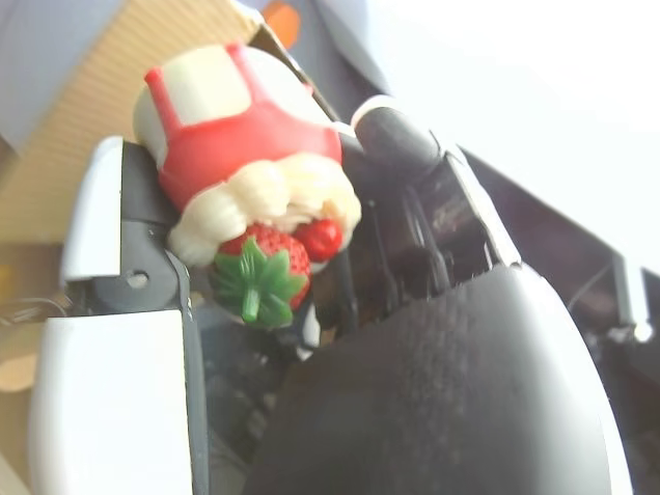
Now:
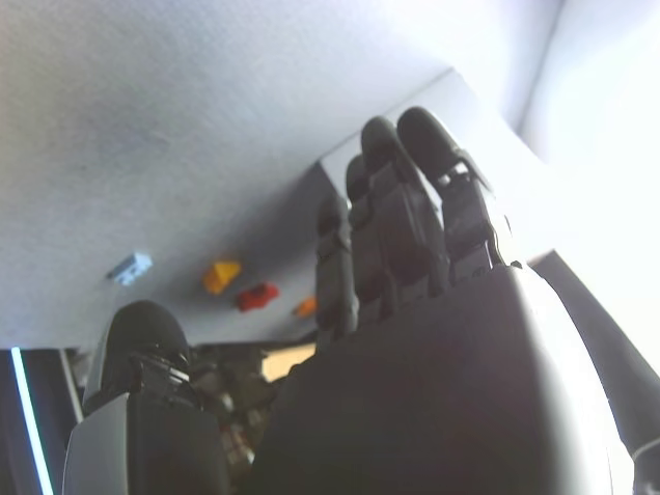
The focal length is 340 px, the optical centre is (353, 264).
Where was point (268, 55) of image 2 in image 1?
out of view
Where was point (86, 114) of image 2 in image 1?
out of view
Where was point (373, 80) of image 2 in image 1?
out of view
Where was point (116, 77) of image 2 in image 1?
out of view
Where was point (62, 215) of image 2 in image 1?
out of view
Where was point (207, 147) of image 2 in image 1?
out of view
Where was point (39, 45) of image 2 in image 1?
out of view
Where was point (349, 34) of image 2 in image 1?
out of view
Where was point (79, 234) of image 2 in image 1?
out of view
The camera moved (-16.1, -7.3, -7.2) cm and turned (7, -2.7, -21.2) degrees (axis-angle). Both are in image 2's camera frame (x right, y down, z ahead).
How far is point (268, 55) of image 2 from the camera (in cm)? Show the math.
In image 1: out of view, so can't triangulate
Estimated depth ≈ 20.1 cm
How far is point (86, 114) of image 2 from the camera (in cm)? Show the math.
In image 1: out of view, so can't triangulate
Estimated depth ≈ 17.8 cm
